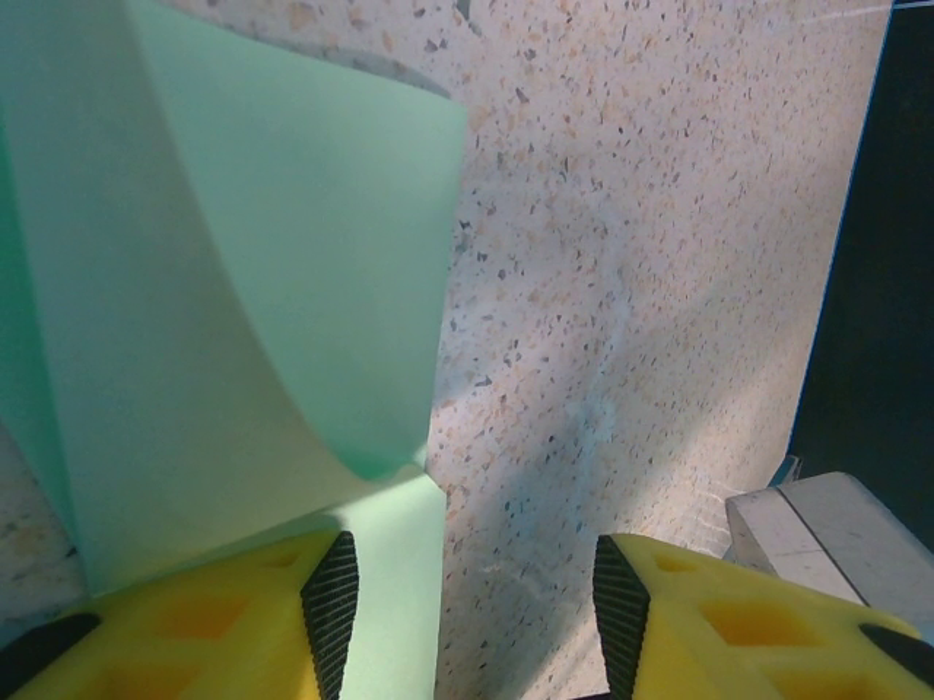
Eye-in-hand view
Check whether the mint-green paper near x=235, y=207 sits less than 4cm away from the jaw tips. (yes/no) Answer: no
